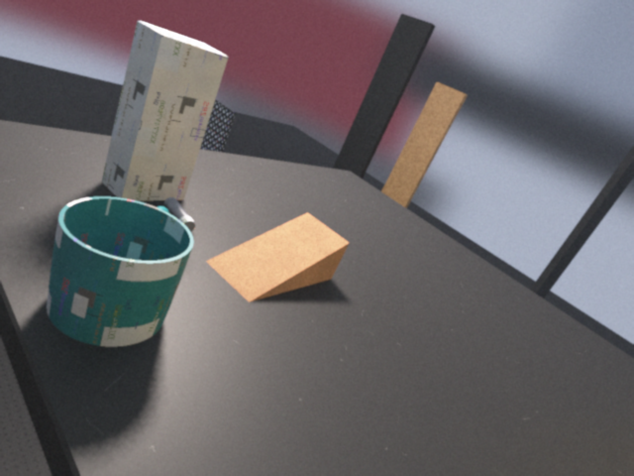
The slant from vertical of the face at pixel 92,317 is 3°.
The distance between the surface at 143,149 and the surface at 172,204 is 6.3 cm.
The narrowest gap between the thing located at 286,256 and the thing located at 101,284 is 5.8 cm.
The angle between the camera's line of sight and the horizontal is 22°.
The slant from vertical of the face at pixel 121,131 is 0°.
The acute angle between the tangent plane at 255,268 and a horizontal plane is 21°.
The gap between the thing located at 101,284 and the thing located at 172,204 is 7.1 cm.
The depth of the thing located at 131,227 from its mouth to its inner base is 6.0 cm.
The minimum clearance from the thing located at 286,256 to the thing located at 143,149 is 11.5 cm.
